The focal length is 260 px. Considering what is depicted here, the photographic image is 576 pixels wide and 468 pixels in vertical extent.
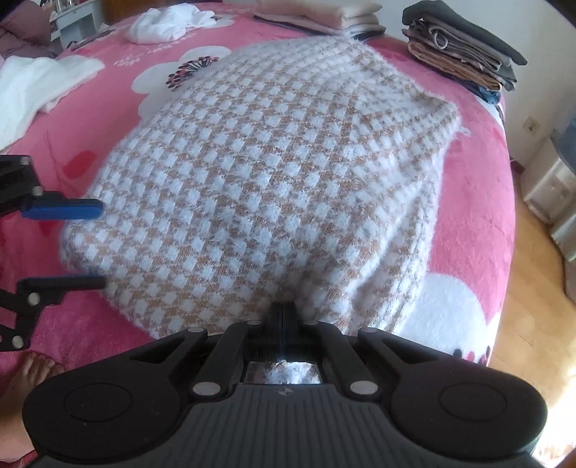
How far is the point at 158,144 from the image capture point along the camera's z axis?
140 mm

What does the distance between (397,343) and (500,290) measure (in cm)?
19.9

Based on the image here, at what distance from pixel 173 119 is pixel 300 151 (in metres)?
0.09

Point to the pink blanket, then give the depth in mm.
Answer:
[475,202], 221 mm

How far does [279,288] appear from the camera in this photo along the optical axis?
125 millimetres

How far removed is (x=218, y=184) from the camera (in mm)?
131

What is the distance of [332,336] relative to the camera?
0.08 m

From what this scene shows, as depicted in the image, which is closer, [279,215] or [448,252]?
[279,215]

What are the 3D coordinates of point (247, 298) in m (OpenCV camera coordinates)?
(-0.019, 0.025, 0.127)

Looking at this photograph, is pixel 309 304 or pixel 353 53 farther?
pixel 353 53

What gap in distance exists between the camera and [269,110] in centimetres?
14.1

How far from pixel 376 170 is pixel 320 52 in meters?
0.14

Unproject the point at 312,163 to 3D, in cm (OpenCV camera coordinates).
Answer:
(1.3, -4.1, 13.0)

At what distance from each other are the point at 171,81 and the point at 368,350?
412mm

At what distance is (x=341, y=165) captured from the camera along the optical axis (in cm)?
13.0

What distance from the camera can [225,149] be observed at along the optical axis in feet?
0.44

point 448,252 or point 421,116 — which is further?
point 448,252

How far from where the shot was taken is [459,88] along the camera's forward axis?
0.39 meters
